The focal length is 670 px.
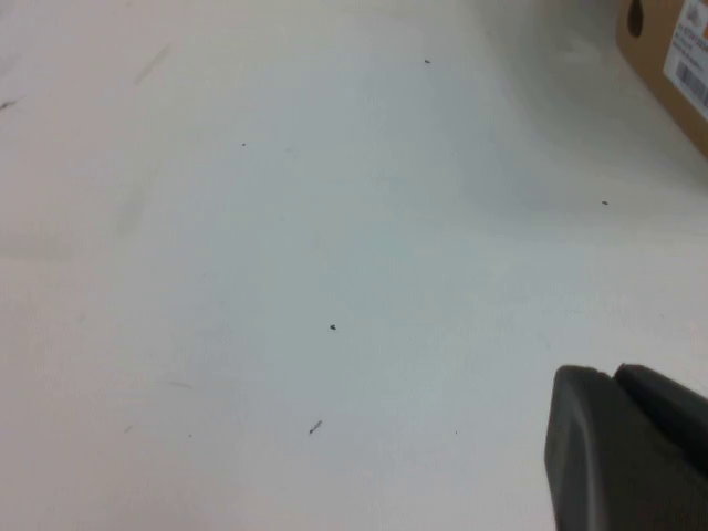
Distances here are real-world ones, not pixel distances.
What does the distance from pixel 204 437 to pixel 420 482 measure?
0.080m

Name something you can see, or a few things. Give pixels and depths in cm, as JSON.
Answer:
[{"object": "white barcode label", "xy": [691, 72], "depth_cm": 39.8}, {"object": "box", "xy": [669, 56], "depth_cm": 42.2}]

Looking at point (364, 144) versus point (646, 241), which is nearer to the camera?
point (646, 241)

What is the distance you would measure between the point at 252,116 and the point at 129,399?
0.220 meters

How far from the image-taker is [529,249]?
1.079 ft

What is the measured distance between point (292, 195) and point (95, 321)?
0.122m

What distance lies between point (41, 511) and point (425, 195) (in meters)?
0.232

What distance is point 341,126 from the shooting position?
0.411 m

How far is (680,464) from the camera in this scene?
0.083 m

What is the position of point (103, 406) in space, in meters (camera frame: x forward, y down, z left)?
(0.255, 0.048, 0.093)

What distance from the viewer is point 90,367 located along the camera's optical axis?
26.9 cm

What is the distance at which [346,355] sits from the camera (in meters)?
0.276

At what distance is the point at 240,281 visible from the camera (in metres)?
0.308

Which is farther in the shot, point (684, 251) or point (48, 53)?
point (48, 53)

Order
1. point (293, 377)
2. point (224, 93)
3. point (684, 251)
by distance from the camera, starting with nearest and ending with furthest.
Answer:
point (293, 377), point (684, 251), point (224, 93)

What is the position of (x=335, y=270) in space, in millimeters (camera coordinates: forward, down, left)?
(314, -5, 7)

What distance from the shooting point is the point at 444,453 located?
243 mm

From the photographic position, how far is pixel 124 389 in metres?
0.261
